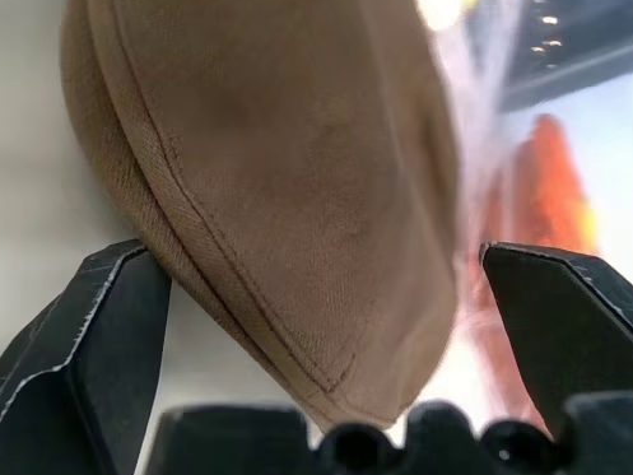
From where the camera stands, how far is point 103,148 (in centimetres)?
8.3

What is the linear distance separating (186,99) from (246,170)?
0.057 ft

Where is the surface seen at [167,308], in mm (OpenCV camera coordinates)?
(-27, 13, 90)

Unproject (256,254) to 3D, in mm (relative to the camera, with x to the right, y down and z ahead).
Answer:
(-11, 3, 94)

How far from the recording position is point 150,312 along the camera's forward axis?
0.266 feet

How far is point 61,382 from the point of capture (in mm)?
59

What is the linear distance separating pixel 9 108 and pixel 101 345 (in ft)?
0.172

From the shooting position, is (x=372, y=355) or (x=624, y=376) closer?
(x=624, y=376)

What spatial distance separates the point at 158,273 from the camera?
0.284 ft

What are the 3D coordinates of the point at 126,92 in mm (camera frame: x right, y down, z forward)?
(-31, -24, 80)

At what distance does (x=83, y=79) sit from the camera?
8.1 cm

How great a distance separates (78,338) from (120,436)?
1.7 cm

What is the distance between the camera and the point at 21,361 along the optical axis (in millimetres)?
60

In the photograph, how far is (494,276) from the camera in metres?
0.103

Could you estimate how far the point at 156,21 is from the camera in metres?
0.083

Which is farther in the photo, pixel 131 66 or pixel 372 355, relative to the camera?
pixel 372 355

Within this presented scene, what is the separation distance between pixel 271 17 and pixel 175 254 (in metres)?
0.054

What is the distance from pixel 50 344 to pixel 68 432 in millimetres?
11

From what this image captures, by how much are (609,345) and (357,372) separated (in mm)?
57

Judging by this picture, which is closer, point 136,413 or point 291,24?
point 136,413

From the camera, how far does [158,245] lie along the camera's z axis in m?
0.084
